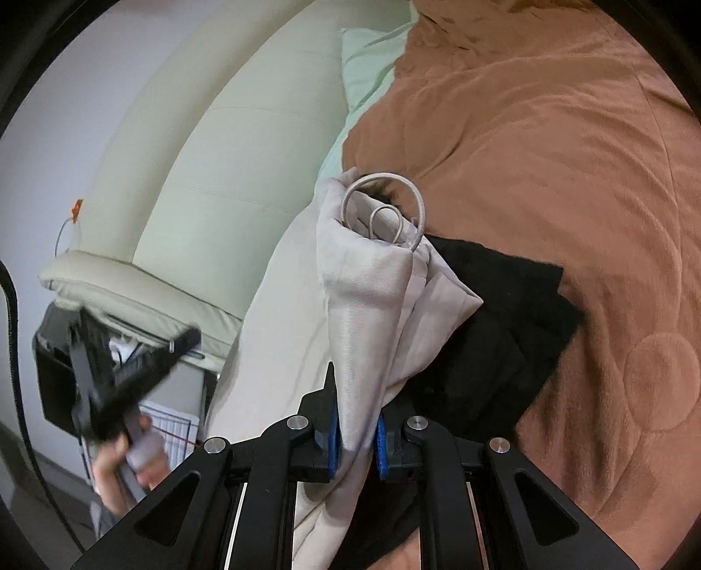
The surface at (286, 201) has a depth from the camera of 21 inches.
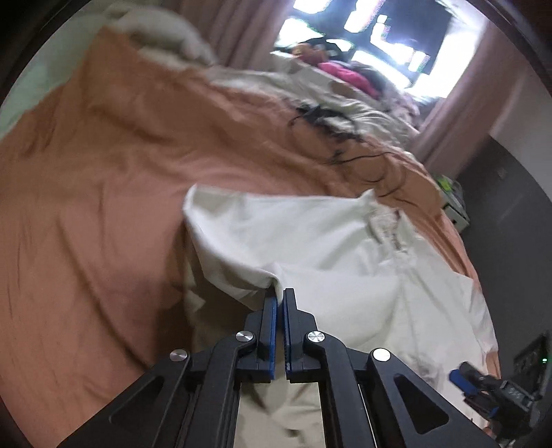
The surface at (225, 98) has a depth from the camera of 17 inches.
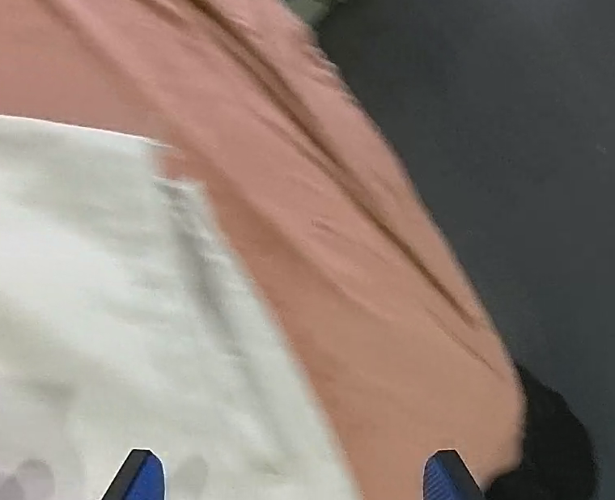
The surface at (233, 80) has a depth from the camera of 19 inches.
